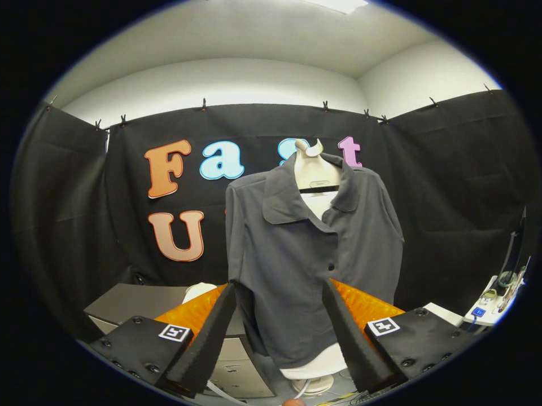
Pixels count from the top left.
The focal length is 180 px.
Measured from the camera, is the surface at [244, 154] farther than the dark grey collared button shirt at [306, 254]? Yes or no?
=> Yes
How distant is the grey box-like cabinet at [136, 301] from the surface at [349, 133]? Answer in a sentence.
=> The direct distance between the surface at [349, 133] and the grey box-like cabinet at [136, 301] works out to 157.7 centimetres.
How much farther away does the surface at [349, 133] sit than the grey box-like cabinet at [136, 301]? Answer in a sentence.
=> Depth-wise, the surface at [349, 133] exceeds the grey box-like cabinet at [136, 301] by 76.0 centimetres.
